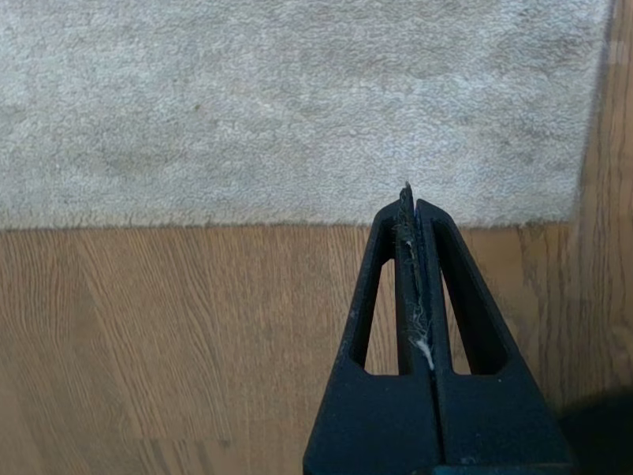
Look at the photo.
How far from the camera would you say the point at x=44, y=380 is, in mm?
635 millimetres.

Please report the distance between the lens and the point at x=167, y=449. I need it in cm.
64.9 centimetres.

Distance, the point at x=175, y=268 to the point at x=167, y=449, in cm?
26.1 centimetres.

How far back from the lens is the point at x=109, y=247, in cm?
54.0 centimetres.

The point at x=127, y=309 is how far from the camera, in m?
0.570 metres.

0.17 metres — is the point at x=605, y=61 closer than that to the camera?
No.

